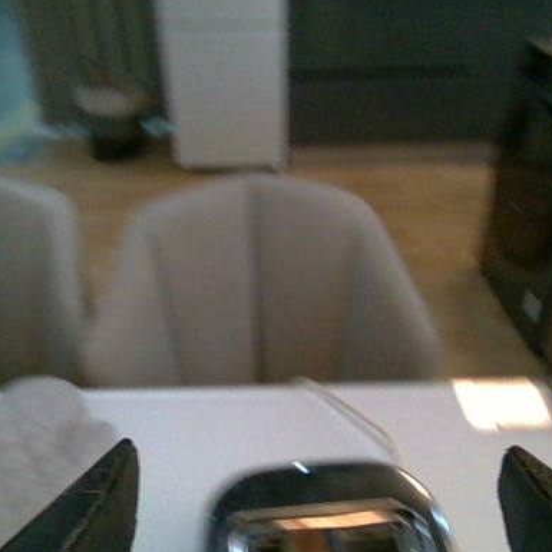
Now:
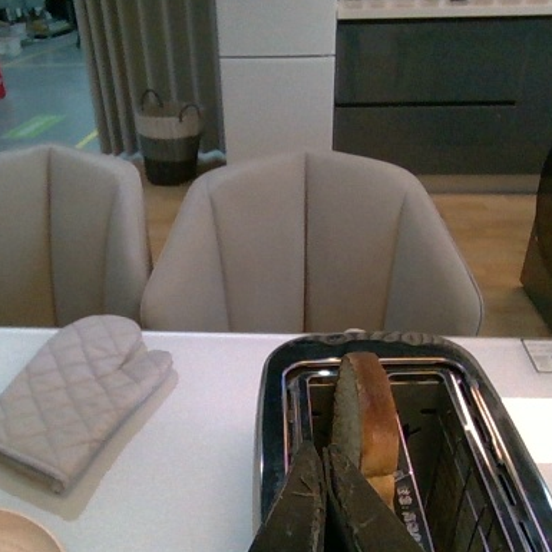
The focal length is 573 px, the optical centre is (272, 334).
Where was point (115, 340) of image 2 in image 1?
[53, 412]
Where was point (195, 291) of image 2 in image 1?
[139, 339]
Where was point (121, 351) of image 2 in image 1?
[59, 426]
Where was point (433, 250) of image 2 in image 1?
[386, 286]
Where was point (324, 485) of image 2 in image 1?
on the gripper
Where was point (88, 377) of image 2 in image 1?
[24, 465]
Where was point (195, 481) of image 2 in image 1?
out of view
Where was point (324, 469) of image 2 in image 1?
on the gripper
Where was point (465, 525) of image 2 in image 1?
out of view
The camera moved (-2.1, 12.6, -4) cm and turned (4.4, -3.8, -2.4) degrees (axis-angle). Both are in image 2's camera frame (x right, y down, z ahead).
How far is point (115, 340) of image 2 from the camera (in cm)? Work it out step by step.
Match in image 1: (53, 412)
Lens distortion: small
Corrected for the turn = (53, 412) rotated by (-4.4, 3.8, 2.4) degrees = (89, 447)
Disparity in y = 447 − 340 = 107 px
Pixels from centre = 447 − 334 = 113 px
Depth = (focal length × move down − pixels from centre × move ahead) / disparity = (573 × 12.6 − 113 × (-4)) / 107 = (7219.8 − (-452)) / 107 = 7671.8 / 107 = 71.7 cm
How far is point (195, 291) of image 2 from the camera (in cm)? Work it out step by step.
Match in image 1: (139, 339)
Lens distortion: small
Corrected for the turn = (139, 339) rotated by (-4.4, 3.8, 2.4) degrees = (177, 378)
Disparity in y = 378 − 291 = 87 px
Pixels from centre = 378 − 334 = 44 px
Depth = (focal length × move down − pixels from centre × move ahead) / disparity = (573 × 12.6 − 44 × (-4)) / 87 = (7219.8 − (-176)) / 87 = 7395.8 / 87 = 85.0 cm
